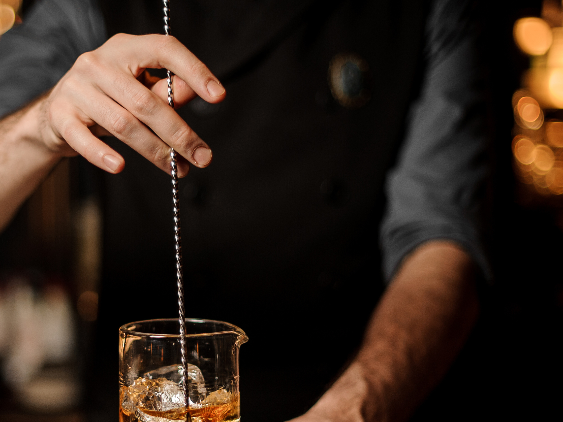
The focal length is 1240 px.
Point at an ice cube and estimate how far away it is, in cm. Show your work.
Location: (175, 374)
Opposite edges: (145, 373), (202, 376)
Size in the image = sqrt((202 - 145)^2 + (376 - 373)^2) = 57 px
Actual size ≈ 4.0 cm
Depth = focal length * actual size / size in the image = 1240 * 4.0 / 57 = 87.0 cm
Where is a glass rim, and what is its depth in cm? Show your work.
Location: (174, 320)
Opposite edges: (120, 328), (243, 330)
Size in the image = sqrt((243 - 120)^2 + (330 - 328)^2) = 123 px
Actual size ≈ 8.6 cm
Depth = focal length * actual size / size in the image = 1240 * 8.6 / 123 = 86.7 cm
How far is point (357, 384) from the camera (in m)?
1.060
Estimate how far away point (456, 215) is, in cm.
129.0
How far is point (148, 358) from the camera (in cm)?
85.0
